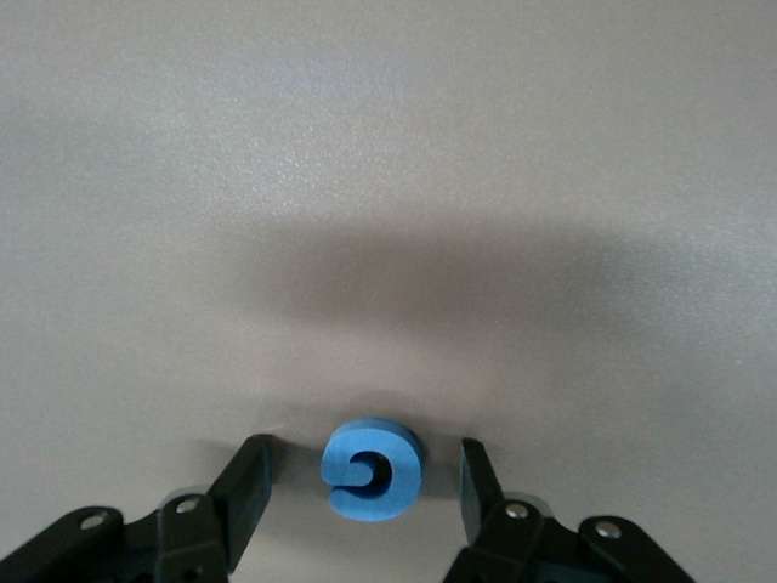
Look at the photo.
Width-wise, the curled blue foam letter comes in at 0.032 metres.
